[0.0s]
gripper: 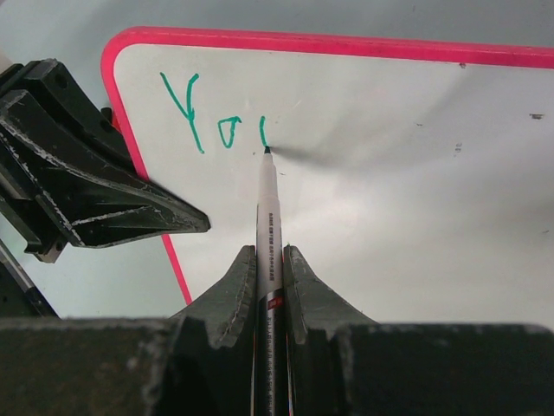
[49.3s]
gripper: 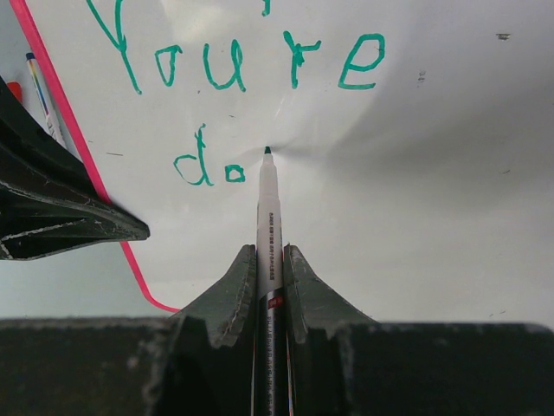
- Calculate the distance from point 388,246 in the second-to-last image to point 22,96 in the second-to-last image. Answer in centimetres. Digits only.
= 20.5
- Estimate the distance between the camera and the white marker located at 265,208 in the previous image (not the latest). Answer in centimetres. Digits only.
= 15.3
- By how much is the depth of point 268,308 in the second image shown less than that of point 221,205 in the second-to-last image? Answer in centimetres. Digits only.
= 11.1
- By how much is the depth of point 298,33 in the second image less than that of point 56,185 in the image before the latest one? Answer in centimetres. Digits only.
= 6.0
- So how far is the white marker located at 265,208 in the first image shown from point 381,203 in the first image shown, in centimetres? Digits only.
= 7.2
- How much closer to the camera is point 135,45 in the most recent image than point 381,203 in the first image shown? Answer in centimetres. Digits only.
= 4.1
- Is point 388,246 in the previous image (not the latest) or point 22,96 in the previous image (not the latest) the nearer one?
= point 22,96 in the previous image (not the latest)
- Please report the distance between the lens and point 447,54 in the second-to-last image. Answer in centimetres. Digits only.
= 13.6
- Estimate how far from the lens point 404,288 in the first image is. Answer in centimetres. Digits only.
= 23.6
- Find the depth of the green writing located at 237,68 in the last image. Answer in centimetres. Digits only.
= 15.6
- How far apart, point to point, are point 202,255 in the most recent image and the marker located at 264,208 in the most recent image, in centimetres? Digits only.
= 13.5
